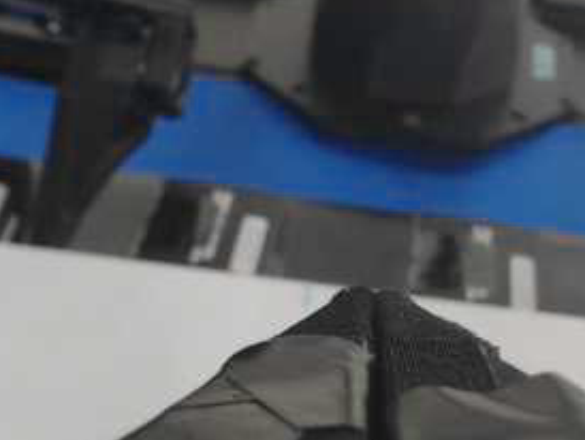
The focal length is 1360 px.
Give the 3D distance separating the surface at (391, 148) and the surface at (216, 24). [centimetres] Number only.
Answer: 15.8
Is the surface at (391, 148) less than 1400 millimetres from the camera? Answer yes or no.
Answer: yes
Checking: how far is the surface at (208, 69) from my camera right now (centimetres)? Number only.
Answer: 77.5
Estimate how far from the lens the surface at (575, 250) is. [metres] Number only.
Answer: 0.585
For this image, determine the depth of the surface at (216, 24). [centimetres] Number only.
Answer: 82.3
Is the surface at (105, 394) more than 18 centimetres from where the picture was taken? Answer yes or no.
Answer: yes
